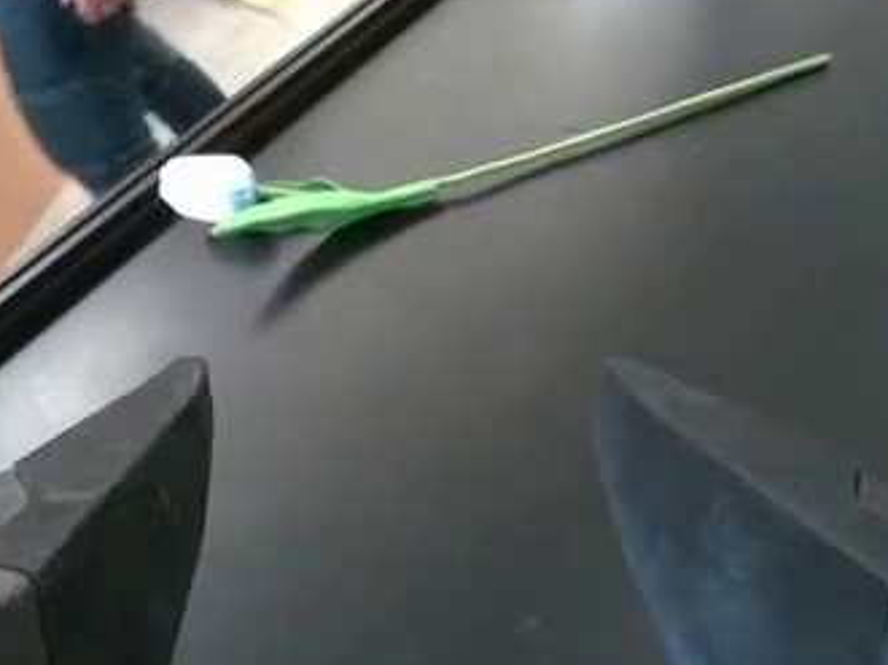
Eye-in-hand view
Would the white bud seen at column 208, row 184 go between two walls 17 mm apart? No.
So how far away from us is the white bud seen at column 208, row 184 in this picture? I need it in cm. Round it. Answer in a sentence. In this image, the depth of the white bud seen at column 208, row 184 is roughly 43 cm.
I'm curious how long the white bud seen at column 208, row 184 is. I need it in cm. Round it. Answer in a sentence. In real life, the white bud seen at column 208, row 184 is about 5 cm long.
